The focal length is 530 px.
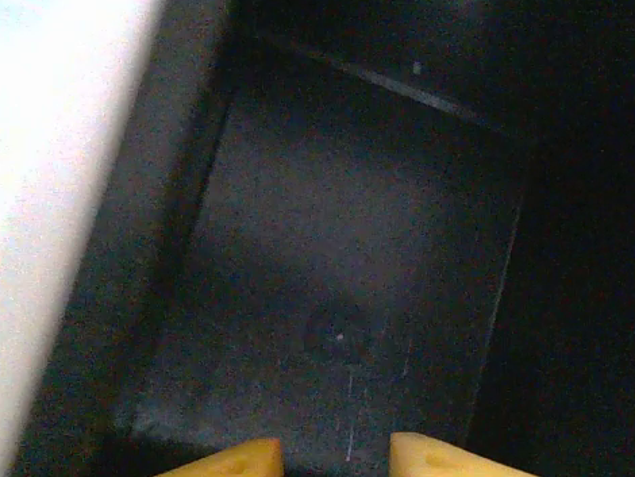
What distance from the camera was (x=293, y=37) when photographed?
15.6 centimetres

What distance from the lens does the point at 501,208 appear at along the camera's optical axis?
0.545 ft

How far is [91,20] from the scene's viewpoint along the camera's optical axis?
14.8 cm

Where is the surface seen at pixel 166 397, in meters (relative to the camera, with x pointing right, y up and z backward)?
(-0.041, -0.043, -0.140)

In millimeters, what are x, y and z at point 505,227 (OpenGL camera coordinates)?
(60, 3, -166)

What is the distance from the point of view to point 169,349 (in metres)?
0.142

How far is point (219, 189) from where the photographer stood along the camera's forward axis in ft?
0.488

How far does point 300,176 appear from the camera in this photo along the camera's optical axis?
0.154 meters

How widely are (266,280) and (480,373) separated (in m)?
0.072

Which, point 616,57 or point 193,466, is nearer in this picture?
point 193,466

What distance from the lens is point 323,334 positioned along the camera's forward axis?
15.1cm

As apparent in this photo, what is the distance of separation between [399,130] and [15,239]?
0.112 metres

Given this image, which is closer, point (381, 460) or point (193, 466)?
point (193, 466)

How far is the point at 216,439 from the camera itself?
14.2 cm

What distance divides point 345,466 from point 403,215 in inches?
2.95

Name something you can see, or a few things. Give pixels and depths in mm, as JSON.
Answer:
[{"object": "black tray", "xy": [335, 242], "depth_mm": 155}]

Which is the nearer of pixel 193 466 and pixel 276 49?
pixel 193 466

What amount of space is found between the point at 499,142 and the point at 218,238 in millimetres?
93
